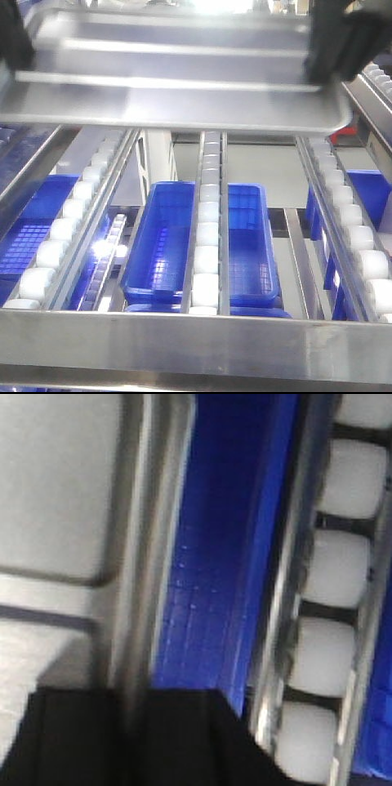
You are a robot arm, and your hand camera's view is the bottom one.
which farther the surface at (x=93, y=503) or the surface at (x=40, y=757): the surface at (x=93, y=503)
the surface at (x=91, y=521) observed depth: 11.8 cm
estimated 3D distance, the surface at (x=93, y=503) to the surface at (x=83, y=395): 1.8 cm
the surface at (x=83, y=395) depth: 11.2 cm
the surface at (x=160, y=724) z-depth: 10.3 cm
